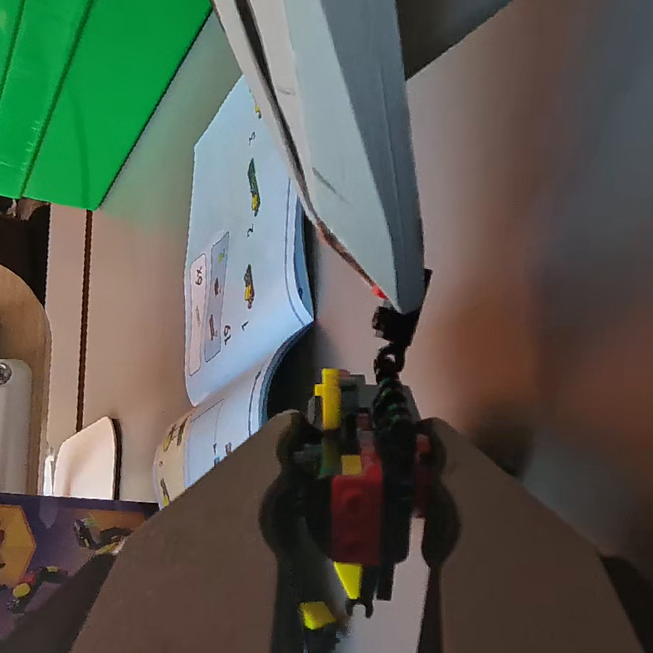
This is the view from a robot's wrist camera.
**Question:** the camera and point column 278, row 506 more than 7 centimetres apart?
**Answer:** Yes

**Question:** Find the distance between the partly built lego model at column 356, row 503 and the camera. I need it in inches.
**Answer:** 4.0 inches

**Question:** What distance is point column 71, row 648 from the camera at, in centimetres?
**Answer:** 7.4 centimetres

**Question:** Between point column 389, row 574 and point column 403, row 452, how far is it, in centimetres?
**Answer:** 2.3 centimetres

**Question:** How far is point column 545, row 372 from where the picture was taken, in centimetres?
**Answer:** 13.9 centimetres

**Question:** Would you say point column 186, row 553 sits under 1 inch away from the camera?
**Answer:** No

